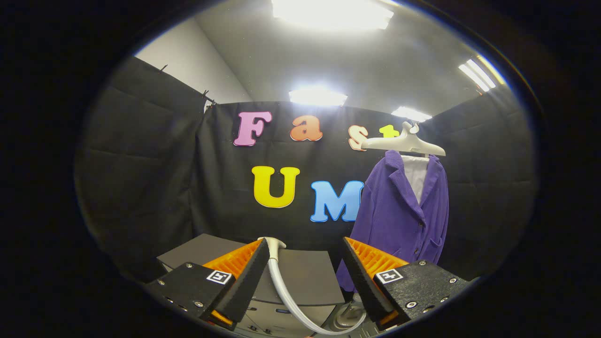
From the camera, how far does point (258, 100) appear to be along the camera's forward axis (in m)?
2.701

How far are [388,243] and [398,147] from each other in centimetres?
37.1

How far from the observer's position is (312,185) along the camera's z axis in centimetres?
98.4

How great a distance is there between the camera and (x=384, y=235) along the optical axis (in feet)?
1.277

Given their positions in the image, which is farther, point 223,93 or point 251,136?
point 223,93

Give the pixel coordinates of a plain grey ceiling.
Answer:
(291, 51)

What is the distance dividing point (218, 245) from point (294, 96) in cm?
307.8

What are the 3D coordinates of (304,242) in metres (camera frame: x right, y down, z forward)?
(0.005, 0.506, 0.910)

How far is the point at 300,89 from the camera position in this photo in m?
2.442

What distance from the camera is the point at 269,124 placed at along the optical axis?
101.4 cm

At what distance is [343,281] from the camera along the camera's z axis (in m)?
0.415

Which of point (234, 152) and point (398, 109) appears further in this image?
point (398, 109)

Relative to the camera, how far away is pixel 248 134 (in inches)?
38.36

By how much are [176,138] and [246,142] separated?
19.63 inches

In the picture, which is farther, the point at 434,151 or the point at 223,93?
the point at 223,93

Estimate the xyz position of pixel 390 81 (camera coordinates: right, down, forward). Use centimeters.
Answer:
(146.1, -180.9, 180.8)

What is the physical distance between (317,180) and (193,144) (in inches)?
36.51

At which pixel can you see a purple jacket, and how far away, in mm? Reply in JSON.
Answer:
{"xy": [398, 211], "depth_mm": 400}

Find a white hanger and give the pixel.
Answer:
(406,142)

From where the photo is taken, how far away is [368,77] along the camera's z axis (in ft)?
6.091
